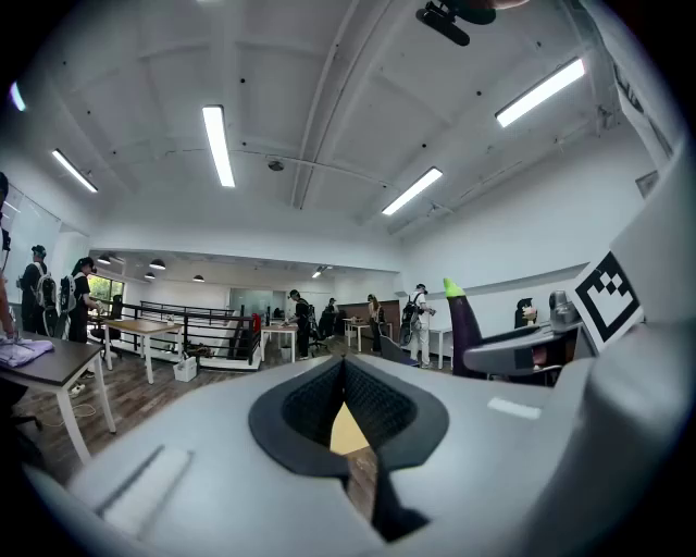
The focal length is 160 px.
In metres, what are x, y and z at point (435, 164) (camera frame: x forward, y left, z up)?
(2.380, -1.583, 1.993)

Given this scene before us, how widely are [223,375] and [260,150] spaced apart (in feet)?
13.116

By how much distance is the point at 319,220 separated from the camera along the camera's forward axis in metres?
3.864

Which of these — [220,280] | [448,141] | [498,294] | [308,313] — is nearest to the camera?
[448,141]

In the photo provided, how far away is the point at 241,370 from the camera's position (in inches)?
101.10

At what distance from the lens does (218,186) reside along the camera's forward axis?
111.79 inches

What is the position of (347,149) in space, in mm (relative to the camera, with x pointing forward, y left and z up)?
(2280, -17, 2068)

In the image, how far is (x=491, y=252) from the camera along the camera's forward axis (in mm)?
2481

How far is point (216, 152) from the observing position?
4.446 feet

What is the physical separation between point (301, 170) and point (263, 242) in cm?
166.0

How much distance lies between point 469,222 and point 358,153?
2586 millimetres

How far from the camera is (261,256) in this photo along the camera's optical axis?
125.95 inches

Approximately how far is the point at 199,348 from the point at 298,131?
4.788 meters

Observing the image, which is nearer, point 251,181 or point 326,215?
point 251,181

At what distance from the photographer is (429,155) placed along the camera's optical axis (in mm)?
2221

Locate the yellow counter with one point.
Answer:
(346, 434)

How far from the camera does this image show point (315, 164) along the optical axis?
2.000 metres

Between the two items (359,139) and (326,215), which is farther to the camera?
(326,215)

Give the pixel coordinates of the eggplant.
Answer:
(464, 332)
